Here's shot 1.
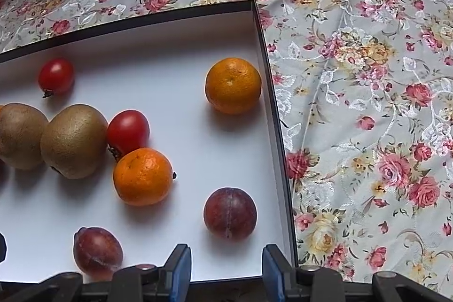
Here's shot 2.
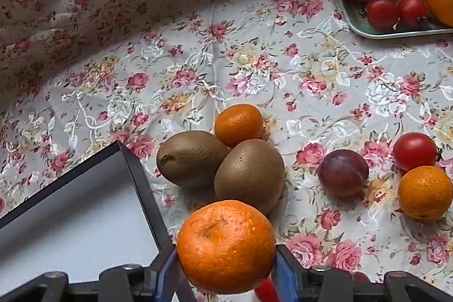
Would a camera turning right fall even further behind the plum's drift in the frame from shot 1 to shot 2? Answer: no
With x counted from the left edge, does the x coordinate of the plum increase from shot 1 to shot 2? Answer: yes
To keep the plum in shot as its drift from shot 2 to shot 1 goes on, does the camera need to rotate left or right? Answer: left
